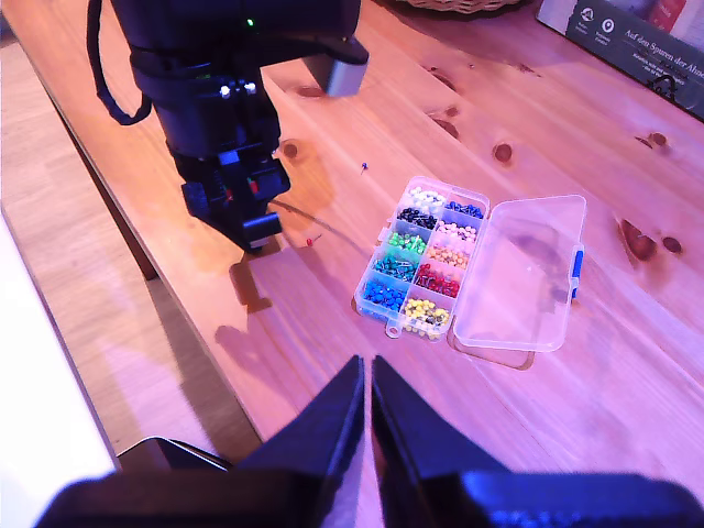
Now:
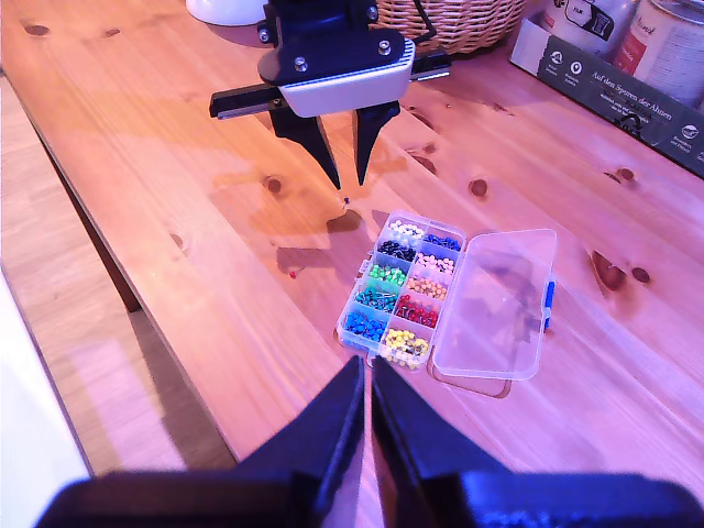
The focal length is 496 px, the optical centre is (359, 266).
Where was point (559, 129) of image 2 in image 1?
[588, 91]
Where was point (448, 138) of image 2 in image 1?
[471, 100]
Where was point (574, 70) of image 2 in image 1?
[606, 28]
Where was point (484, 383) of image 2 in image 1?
[506, 354]
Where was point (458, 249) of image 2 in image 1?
[480, 216]
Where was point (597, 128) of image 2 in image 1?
[629, 90]
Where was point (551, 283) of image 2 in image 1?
[579, 252]
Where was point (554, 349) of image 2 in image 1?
[580, 320]
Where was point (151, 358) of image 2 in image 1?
[168, 325]
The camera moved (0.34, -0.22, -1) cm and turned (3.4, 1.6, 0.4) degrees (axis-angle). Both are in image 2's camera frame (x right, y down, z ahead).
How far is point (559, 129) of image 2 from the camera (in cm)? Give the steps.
In image 1: (588, 91)
Lens distortion: small
Corrected for the turn = (588, 91) rotated by (-3.4, -1.6, -0.4) degrees = (566, 124)
Disparity in x = 566 − 559 = 7 px, too small to triangulate
Estimated depth ≈ 52.0 cm
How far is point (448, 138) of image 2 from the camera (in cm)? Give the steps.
In image 1: (471, 100)
Lens distortion: small
Corrected for the turn = (471, 100) rotated by (-3.4, -1.6, -0.4) degrees = (454, 132)
Disparity in x = 454 − 448 = 6 px, too small to triangulate
Estimated depth ≈ 49.9 cm
